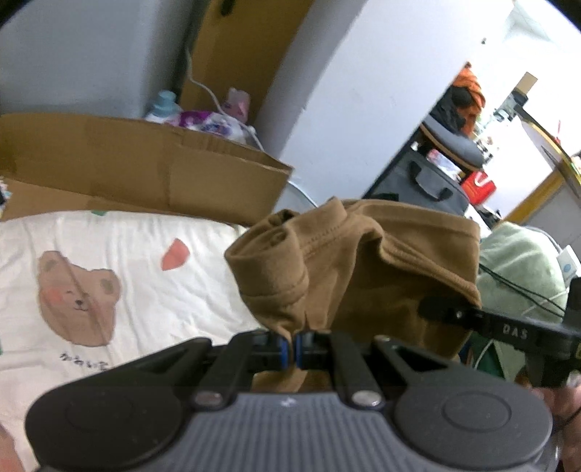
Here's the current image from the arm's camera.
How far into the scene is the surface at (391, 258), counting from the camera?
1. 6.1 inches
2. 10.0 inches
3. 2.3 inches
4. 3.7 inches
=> 1. 6.1 inches
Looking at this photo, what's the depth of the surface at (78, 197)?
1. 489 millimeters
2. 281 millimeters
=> 1. 489 millimeters
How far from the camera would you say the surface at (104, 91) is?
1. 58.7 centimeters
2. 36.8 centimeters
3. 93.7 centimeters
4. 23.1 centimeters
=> 2. 36.8 centimeters
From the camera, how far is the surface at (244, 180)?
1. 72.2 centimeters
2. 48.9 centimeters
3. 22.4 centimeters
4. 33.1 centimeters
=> 2. 48.9 centimeters
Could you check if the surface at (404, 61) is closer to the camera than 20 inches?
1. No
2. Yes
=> 2. Yes
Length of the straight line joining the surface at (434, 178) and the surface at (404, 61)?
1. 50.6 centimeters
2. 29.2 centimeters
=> 1. 50.6 centimeters
